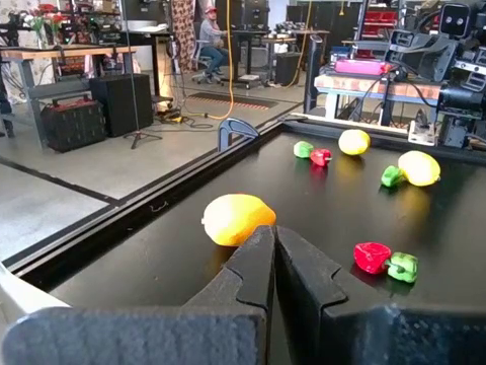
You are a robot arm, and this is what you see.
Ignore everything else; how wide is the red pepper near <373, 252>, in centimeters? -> 3.2cm.
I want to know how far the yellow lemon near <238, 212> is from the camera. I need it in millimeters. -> 345mm.
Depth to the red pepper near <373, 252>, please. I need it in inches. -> 13.0in.
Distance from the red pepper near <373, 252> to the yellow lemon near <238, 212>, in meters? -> 0.143m.
